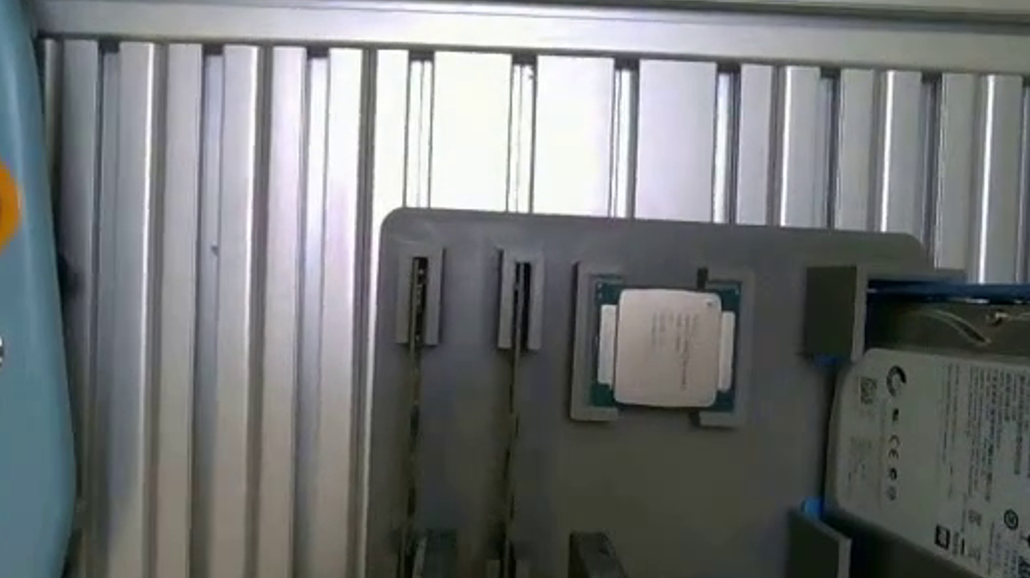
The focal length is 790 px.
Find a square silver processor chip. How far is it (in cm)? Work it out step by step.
Pixel: (670, 325)
Endpoints: (664, 407), (671, 290)
Apparent size = √((671 - 664)² + (407 - 290)²) = 117 px
True size ≈ 4.2 cm
Distance = focal length · true size / apparent size = 790 · 4.2 / 117 = 28.4 cm
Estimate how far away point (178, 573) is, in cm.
30.4
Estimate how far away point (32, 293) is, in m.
0.263
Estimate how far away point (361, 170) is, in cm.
30.3
